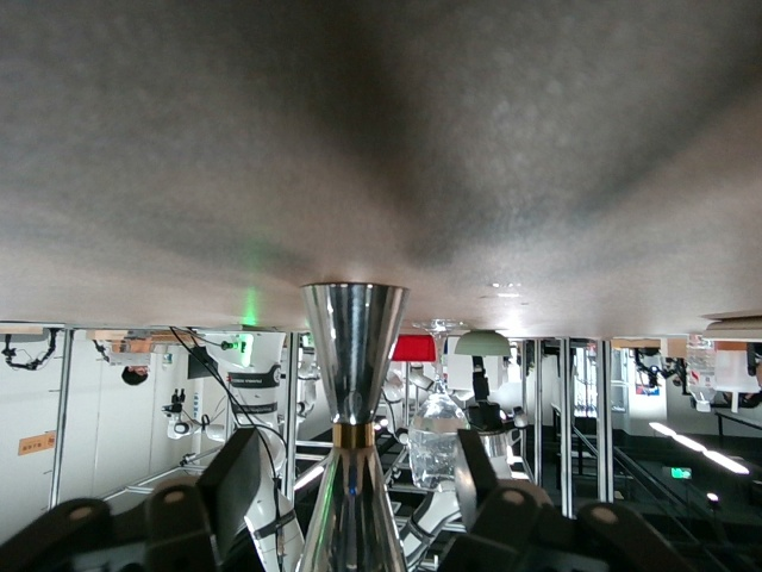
to point at the jigger at 351,416 how must the gripper move in left right and up down
In millimeters, please. Return JSON. Count right and down as positive.
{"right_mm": -1, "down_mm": -19}
How far from the camera would you say the jigger at 351,416 is, in millimeters? Return JSON.
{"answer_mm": 162}
